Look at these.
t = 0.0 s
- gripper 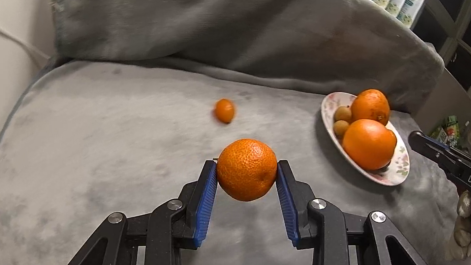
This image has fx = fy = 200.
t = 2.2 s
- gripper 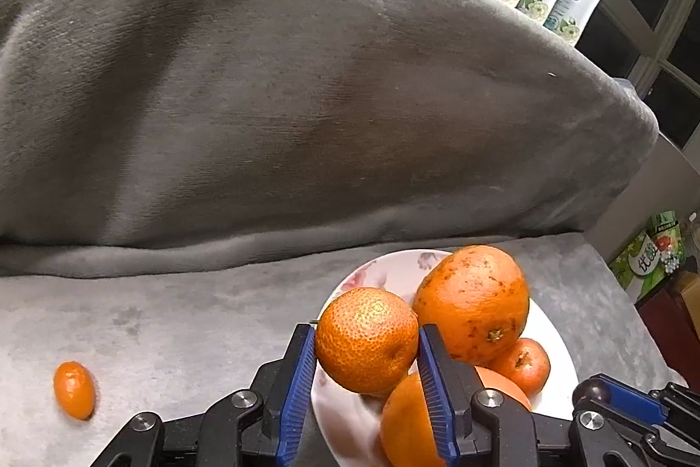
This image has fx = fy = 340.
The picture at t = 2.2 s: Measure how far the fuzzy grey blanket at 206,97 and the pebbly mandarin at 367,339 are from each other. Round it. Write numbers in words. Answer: twelve centimetres
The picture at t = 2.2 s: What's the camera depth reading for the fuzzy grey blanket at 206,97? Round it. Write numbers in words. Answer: thirteen centimetres
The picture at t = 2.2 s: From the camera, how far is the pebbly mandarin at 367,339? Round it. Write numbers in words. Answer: ten centimetres
